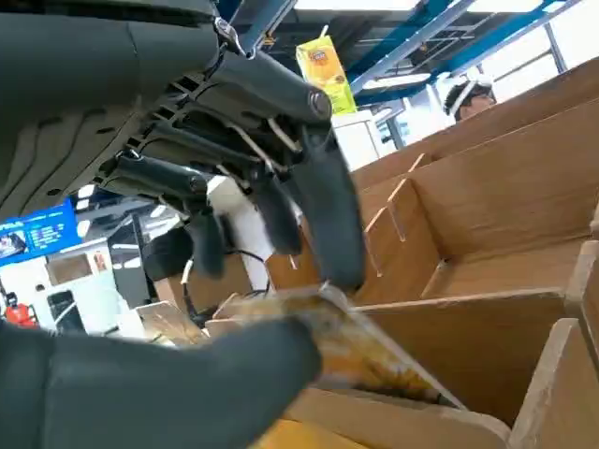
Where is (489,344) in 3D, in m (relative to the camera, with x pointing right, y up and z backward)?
(0.048, -0.031, -0.105)

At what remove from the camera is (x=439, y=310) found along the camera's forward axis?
4.31 inches

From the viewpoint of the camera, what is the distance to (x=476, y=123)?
0.199m

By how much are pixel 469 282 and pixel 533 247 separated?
0.030 m

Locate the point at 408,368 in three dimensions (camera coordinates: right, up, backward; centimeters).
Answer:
(2.3, -3.1, -8.8)

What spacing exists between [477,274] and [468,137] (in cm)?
6.8

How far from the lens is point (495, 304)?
9.8cm

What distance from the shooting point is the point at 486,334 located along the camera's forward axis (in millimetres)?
104

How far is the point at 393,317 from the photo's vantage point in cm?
12.1

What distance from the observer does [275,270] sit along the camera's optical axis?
10.36 inches

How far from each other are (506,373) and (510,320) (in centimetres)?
1.8

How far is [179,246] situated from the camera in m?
1.058

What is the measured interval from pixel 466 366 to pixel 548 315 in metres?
0.030

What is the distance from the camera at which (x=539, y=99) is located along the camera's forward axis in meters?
0.175

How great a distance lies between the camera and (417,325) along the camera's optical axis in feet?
0.382

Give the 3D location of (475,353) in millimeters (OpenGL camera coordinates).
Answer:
(46, -34, -109)
